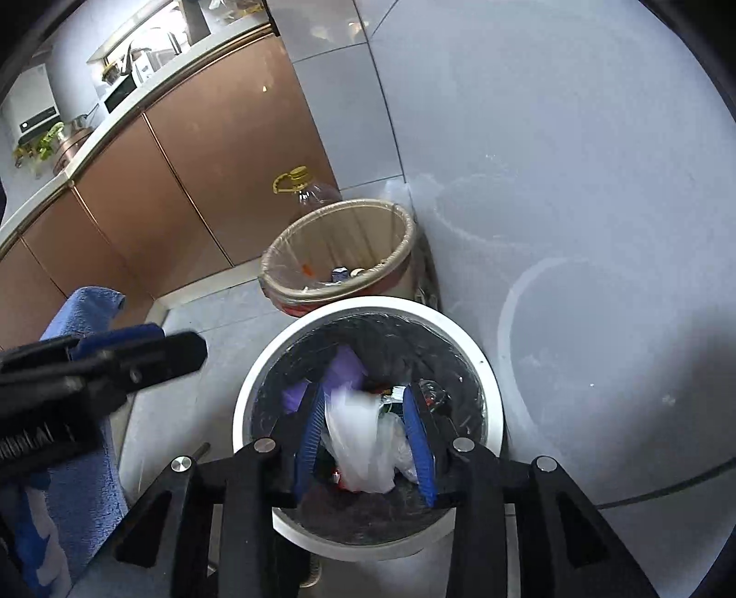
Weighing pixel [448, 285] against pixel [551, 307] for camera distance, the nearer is pixel [551, 307].
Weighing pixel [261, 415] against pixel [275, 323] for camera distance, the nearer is pixel [261, 415].
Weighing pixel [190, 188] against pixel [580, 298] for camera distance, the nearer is pixel [580, 298].
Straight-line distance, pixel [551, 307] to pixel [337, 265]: fifty-seven centimetres.
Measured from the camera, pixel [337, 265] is sixty-five centimetres away.
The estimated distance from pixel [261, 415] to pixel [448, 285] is thirty centimetres.
